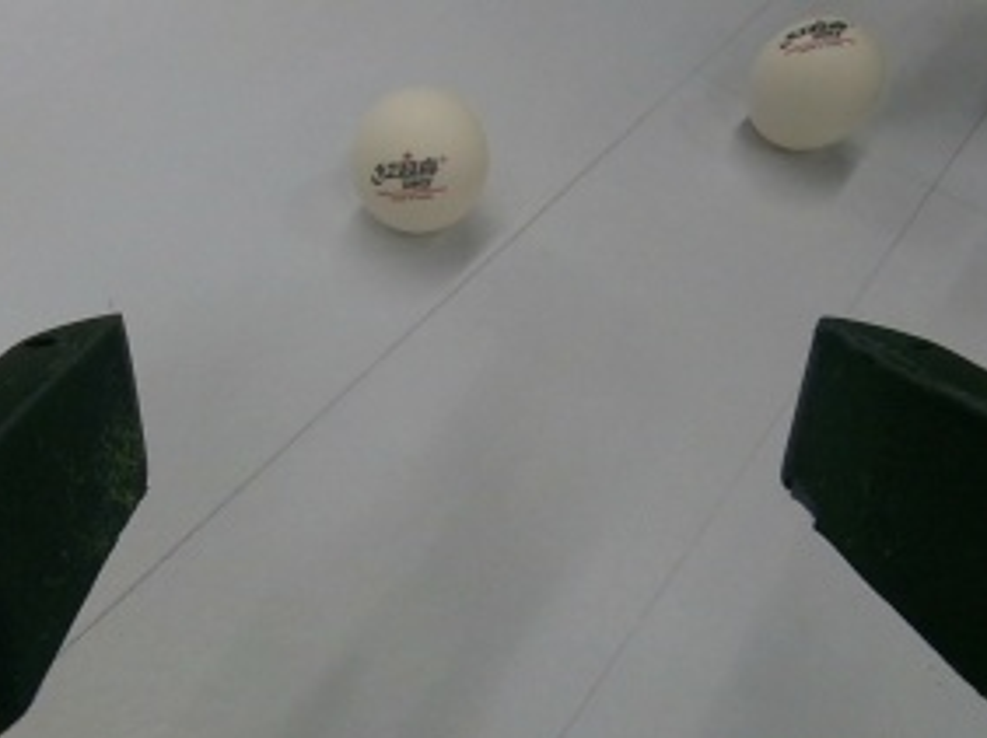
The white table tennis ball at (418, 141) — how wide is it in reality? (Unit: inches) Close to 1.4 in.
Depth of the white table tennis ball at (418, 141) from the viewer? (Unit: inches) Roughly 7.9 in.
